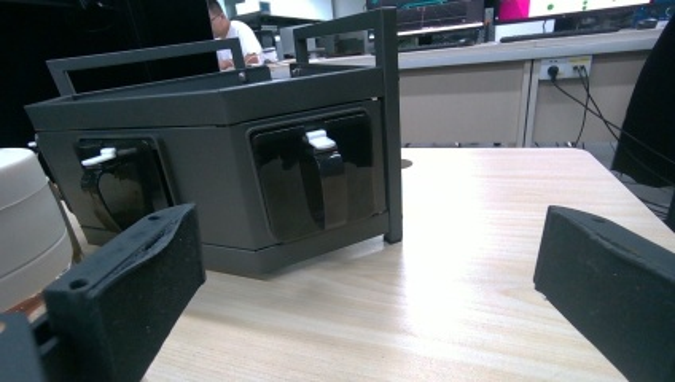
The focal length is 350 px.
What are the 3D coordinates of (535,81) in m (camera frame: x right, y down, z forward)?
(0.950, -0.521, 1.645)

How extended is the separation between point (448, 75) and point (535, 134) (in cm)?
53.2

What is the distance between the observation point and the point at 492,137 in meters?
1.797

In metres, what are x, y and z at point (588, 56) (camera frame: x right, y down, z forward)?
(1.141, -0.611, 1.560)

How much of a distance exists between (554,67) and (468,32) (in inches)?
26.05

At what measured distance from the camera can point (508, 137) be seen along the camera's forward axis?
1776 mm

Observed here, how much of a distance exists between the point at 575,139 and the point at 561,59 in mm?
391

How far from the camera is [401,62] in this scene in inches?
69.15

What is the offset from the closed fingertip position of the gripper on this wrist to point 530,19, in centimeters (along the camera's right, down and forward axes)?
(110.0, -98.6, 185.3)

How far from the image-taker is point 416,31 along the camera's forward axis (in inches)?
86.35

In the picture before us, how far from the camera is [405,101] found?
1.841 meters

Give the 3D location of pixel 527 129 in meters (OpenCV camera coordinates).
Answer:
(0.950, -0.305, 1.716)

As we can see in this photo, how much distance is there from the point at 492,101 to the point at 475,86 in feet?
0.376

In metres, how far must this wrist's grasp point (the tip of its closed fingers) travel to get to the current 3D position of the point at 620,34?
2.034

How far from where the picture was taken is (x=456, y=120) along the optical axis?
71.36 inches

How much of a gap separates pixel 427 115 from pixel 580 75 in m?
0.706

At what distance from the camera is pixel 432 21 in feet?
7.072

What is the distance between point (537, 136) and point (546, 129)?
0.050m

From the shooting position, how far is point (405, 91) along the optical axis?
5.981ft

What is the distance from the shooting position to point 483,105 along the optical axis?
175.5 centimetres
